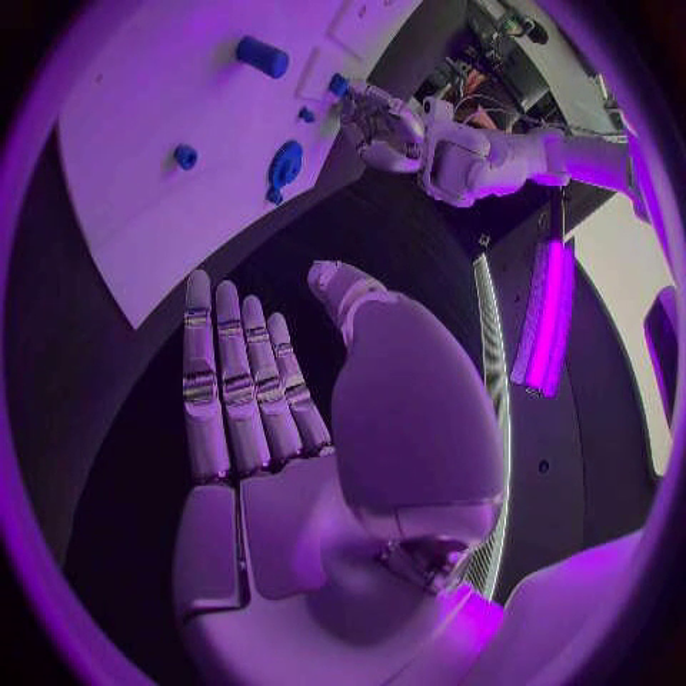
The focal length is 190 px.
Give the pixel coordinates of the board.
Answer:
(172, 86)

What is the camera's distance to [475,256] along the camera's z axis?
208.6 cm

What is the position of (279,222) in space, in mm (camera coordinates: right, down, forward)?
(-124, -208, 372)

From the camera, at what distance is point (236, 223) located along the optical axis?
227mm

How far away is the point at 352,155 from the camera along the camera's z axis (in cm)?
43.7

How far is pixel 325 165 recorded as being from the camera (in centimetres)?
35.8

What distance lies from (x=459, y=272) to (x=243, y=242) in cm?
206.5

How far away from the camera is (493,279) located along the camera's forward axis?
171.4cm

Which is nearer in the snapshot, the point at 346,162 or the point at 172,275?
the point at 172,275

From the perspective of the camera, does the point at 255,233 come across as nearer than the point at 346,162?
Yes

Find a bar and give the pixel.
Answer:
(262, 57)

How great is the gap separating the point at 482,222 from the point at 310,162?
2600 millimetres

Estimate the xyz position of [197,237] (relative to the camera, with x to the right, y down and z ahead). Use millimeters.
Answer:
(-156, -95, 171)

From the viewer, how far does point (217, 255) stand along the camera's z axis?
24.9cm

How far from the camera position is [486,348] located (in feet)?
4.802

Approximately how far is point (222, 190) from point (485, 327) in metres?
2.113

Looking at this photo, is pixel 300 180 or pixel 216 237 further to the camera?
pixel 300 180

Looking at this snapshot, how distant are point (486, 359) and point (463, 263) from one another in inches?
38.38

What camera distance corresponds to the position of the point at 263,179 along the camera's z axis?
0.212 metres
